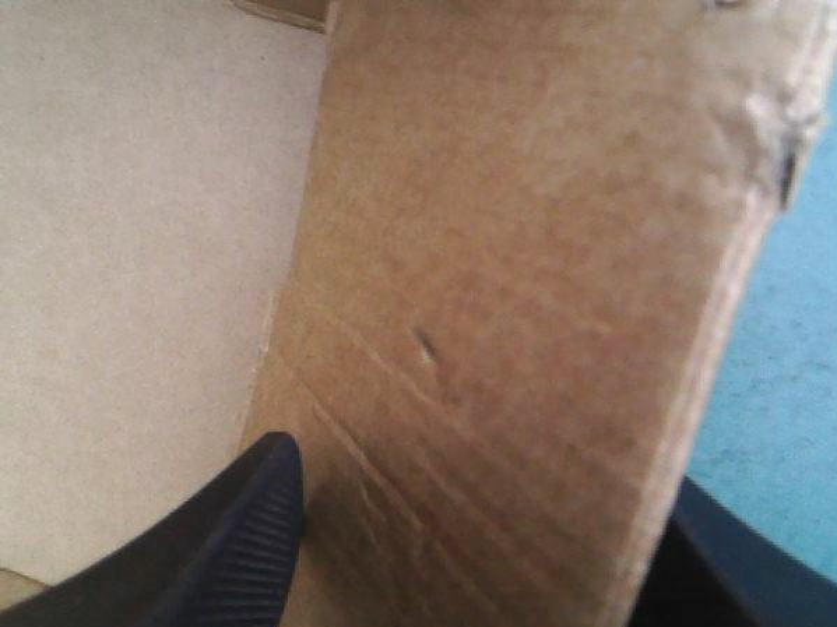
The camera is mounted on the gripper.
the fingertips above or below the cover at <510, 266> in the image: below
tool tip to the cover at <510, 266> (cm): 4.8
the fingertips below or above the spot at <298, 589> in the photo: above
